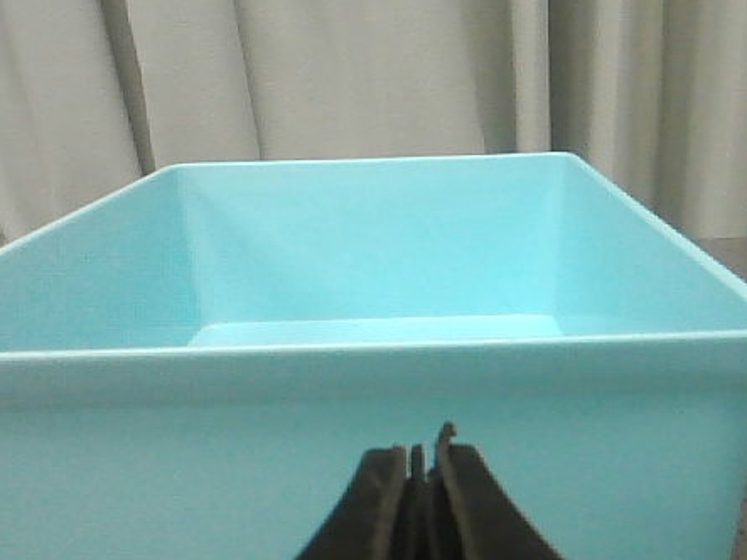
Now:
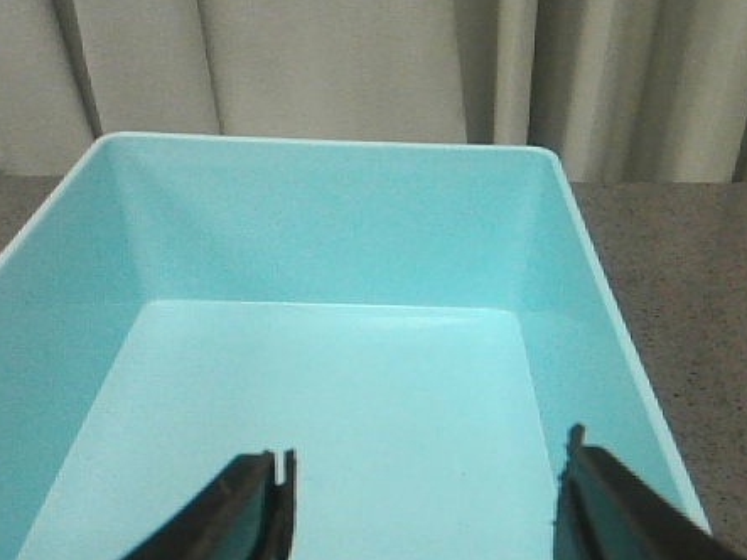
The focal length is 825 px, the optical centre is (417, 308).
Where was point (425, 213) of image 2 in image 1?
[460, 222]
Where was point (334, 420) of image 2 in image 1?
hidden
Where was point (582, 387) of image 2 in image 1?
[612, 290]
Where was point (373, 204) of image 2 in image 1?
[412, 217]
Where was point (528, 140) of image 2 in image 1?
hidden
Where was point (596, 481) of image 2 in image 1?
on the gripper
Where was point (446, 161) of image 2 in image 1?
[475, 170]
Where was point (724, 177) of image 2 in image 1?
[746, 236]
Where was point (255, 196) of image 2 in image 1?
[305, 216]
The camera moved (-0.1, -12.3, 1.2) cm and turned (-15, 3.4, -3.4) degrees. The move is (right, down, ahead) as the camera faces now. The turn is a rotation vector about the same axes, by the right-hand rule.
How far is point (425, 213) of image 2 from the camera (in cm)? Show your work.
Same point in image 1: (460, 222)
Lens distortion: small
Corrected for the turn = (460, 222) rotated by (15, -3.4, 3.4) degrees = (424, -6)
Shift in y = -6 - 213 = -219 px
Pixels from centre = -6 - 308 = -314 px
Depth = (focal length * move down - pixels from centre * move ahead) / shift = (825 * (-12.3) - (-314) * 1.2) / (-219) = (-10147.5 - (-376.8)) / (-219) = -9770.7 / (-219) = 44.6 cm
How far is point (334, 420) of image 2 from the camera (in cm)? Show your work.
Same point in image 1: hidden, so can't triangulate
Depth: about 39.7 cm
